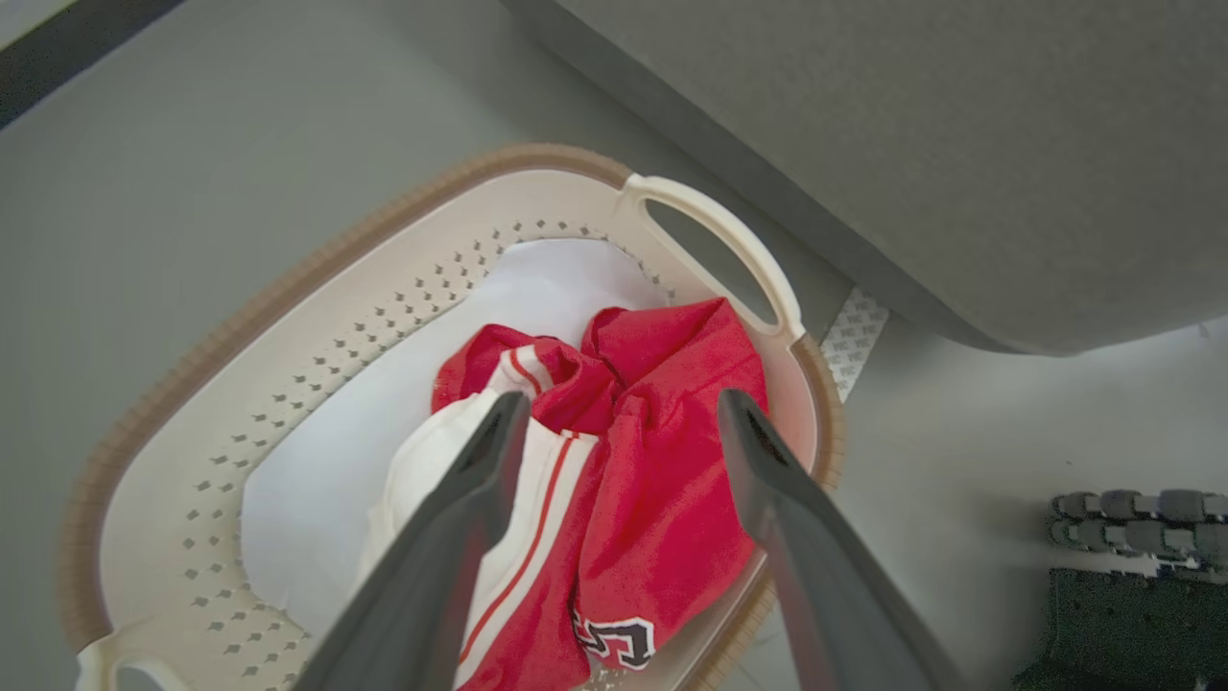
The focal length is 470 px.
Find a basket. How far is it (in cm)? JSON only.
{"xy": [168, 617], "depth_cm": 18.1}
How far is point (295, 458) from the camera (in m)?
0.256
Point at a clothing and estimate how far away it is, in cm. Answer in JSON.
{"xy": [607, 569], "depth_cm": 19.4}
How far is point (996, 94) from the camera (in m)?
0.201
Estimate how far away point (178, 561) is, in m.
0.196
